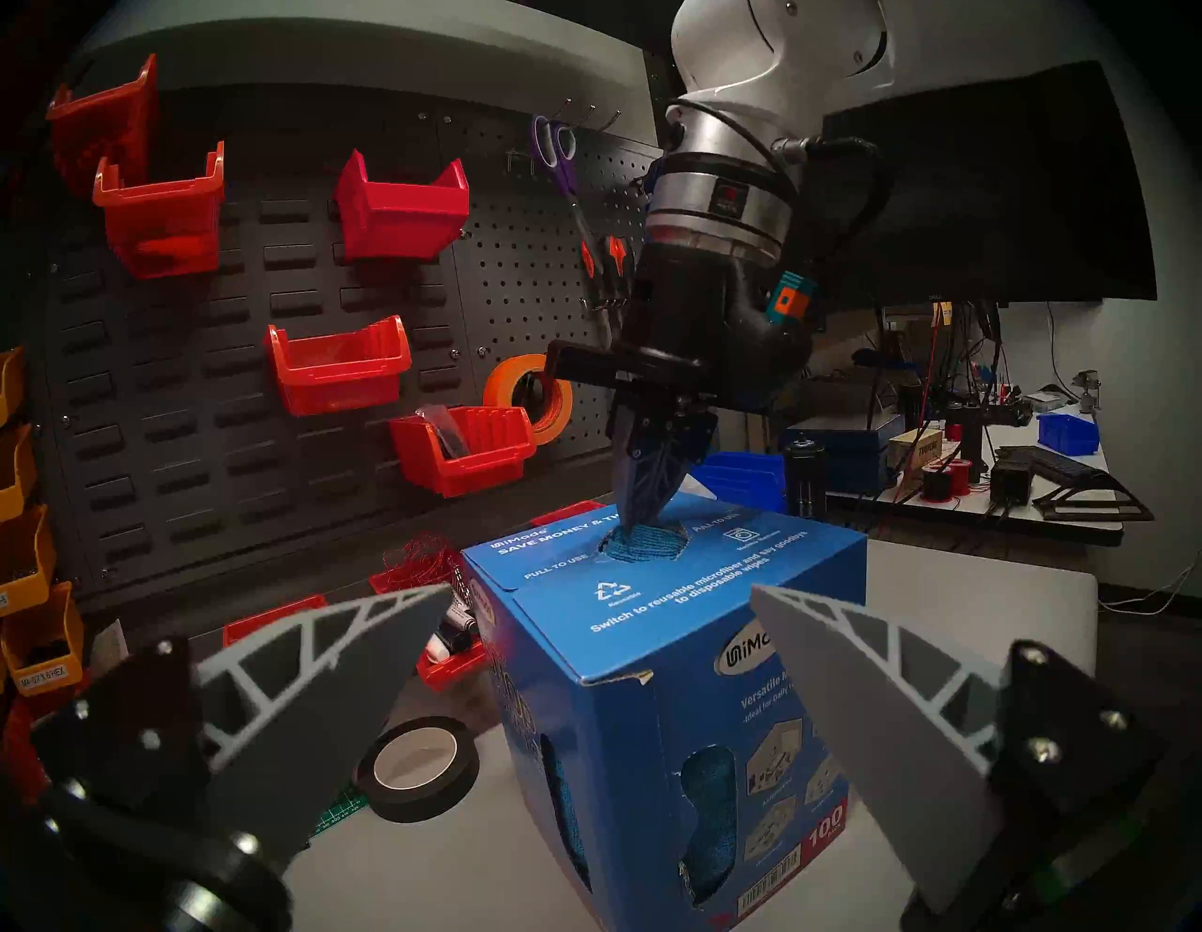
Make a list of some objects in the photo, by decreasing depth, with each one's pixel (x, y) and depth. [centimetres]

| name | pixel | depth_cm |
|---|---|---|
| red spool | [959, 469] | 84.2 |
| blue plastic bin | [752, 480] | 72.3 |
| orange tape roll | [501, 385] | 54.5 |
| purple scissors | [553, 144] | 52.7 |
| red wire bundle | [427, 558] | 52.1 |
| red plastic bin | [499, 441] | 49.4 |
| red plastic bin | [233, 632] | 39.0 |
| red plastic bin | [440, 676] | 38.7 |
| black tape roll | [418, 769] | 38.3 |
| red plastic bin | [379, 219] | 38.2 |
| red plastic bin | [362, 368] | 35.4 |

